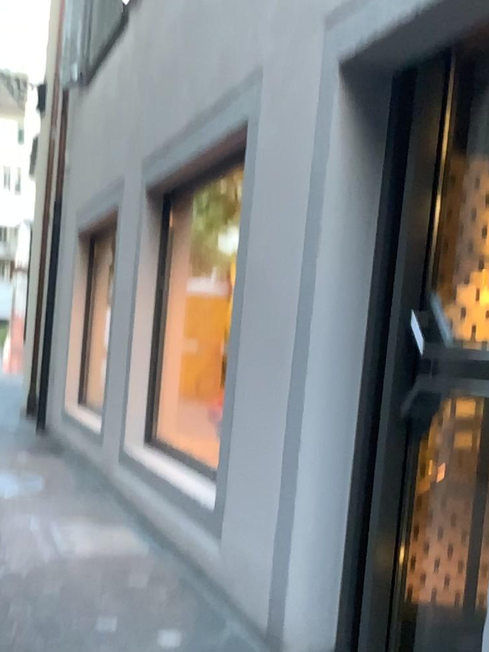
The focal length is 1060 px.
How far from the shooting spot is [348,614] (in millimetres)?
3568

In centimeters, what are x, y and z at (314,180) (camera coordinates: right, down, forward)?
(25, -52, 385)

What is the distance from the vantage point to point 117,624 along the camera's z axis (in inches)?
157

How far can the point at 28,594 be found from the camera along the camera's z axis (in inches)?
170

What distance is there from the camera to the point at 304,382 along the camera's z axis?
3801mm

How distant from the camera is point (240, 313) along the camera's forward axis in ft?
14.4

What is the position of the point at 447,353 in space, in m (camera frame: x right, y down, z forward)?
(0.66, 0.09, 3.50)

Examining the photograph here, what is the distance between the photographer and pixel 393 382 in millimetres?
3535

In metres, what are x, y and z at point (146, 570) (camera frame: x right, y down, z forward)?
(-0.46, 1.15, 4.89)

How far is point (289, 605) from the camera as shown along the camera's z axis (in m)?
3.68

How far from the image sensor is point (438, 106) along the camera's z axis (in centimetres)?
351

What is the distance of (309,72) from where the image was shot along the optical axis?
12.8 ft
